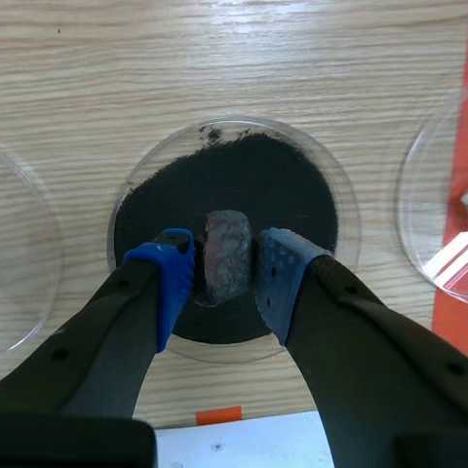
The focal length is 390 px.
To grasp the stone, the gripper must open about 0.7 inches.
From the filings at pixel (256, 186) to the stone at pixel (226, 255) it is 1.4 inches.
